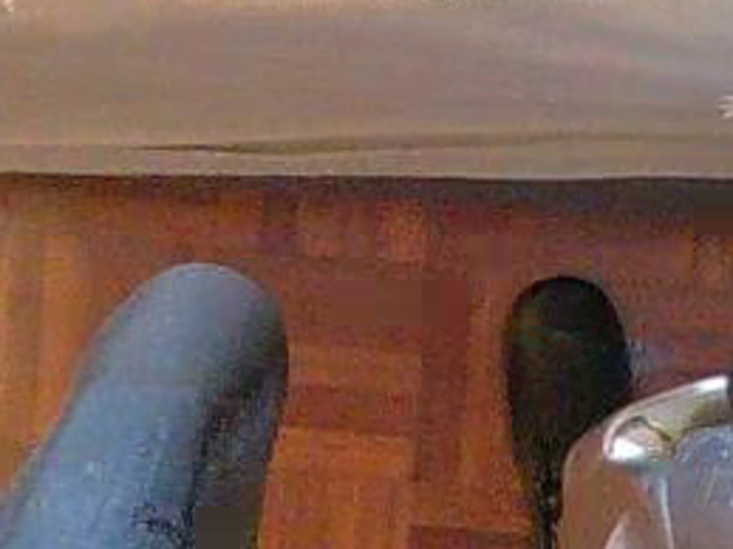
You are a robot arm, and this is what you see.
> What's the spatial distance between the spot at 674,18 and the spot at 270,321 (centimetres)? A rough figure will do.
about 19 centimetres
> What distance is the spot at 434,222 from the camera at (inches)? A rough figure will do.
about 27 inches
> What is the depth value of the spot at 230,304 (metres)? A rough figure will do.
about 0.09 metres
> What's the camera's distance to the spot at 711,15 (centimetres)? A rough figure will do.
about 25 centimetres
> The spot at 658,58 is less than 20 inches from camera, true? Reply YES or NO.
YES
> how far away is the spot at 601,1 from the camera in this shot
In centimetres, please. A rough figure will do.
about 25 centimetres
